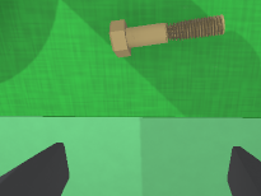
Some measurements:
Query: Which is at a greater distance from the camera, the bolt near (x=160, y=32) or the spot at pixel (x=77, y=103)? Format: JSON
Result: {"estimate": "spot at pixel (x=77, y=103)"}
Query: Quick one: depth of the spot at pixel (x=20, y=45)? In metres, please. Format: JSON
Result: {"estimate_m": 0.31}
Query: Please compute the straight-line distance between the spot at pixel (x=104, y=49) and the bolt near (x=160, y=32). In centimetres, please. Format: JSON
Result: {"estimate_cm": 7}
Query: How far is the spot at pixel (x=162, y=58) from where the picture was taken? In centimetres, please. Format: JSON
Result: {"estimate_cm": 29}
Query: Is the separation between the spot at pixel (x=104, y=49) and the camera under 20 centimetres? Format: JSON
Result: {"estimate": false}
